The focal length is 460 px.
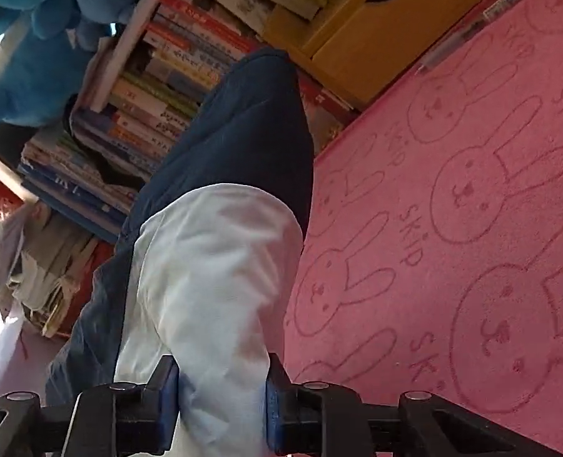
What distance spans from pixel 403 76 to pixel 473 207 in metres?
0.19

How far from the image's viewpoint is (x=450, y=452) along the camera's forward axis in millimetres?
67

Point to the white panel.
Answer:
(217, 274)

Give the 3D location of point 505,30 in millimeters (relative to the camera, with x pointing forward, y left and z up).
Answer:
(306, -174, 150)

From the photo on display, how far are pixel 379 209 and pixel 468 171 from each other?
0.08m

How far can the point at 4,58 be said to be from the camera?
0.47 meters

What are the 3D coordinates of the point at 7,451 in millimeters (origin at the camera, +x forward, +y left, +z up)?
(60, 43, -36)

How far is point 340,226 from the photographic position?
375 millimetres

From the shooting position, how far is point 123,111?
52.4 centimetres

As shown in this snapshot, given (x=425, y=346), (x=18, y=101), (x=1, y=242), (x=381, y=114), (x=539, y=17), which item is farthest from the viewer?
(x=1, y=242)

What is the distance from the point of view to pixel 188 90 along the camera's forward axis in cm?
52.1

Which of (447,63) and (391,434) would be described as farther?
(447,63)

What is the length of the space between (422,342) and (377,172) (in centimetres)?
16.9

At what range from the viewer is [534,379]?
168 mm

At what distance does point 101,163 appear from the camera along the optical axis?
546 mm

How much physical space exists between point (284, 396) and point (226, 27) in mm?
381

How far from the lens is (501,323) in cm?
20.0

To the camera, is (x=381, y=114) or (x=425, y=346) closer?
(x=425, y=346)
